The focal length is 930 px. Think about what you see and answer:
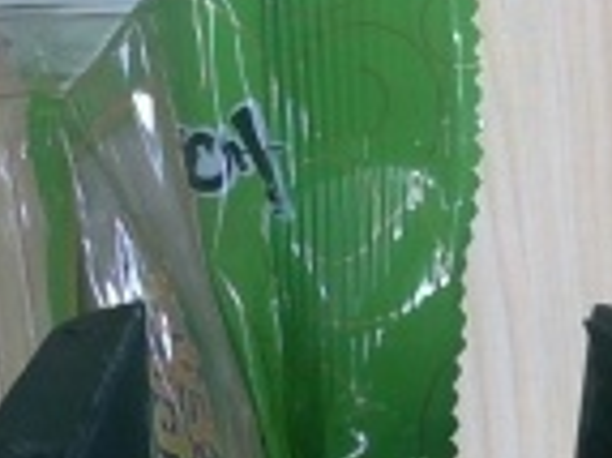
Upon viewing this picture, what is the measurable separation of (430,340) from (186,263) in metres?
0.028

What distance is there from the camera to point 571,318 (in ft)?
0.949

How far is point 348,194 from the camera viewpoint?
0.097m

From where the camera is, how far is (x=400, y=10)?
96 millimetres

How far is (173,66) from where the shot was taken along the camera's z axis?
0.330ft

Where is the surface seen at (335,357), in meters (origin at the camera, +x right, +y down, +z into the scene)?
(0.003, 0.014, 0.097)

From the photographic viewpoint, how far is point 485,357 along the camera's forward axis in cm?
27.6

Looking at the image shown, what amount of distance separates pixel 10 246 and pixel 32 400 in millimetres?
152

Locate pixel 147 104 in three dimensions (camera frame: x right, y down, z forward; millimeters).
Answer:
(-18, -14, 105)

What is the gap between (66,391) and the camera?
0.260 feet

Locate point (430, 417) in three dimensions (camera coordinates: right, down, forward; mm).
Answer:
(13, 20, 98)

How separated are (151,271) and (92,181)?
58mm

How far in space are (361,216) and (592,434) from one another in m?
0.035

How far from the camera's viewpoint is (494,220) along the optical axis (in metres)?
0.279

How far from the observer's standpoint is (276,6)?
3.76 inches

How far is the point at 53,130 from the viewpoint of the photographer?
211 mm

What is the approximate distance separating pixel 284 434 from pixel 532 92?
0.687 feet
